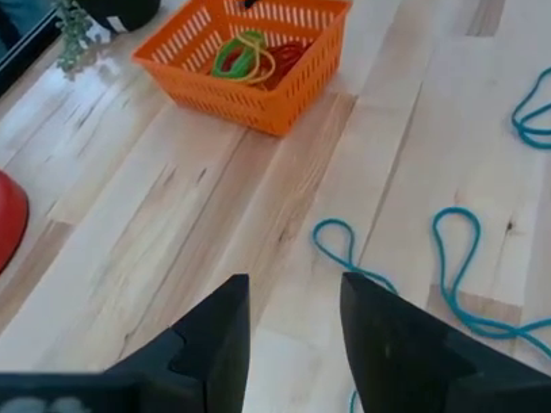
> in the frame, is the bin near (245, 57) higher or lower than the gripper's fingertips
Higher
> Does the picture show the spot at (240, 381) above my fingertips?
No
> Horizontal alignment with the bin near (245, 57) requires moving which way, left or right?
Left
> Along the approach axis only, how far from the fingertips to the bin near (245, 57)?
311 millimetres
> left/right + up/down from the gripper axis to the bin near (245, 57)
Left: 23 millimetres / up: 56 millimetres
